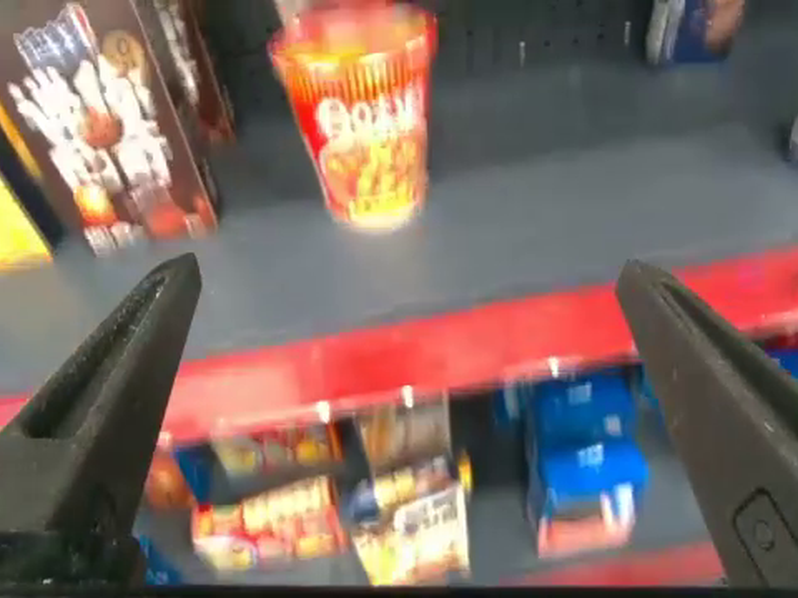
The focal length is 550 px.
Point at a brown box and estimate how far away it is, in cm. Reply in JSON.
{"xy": [78, 77], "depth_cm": 28.4}
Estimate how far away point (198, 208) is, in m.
0.348
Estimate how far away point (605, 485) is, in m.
0.507
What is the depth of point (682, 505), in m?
0.592
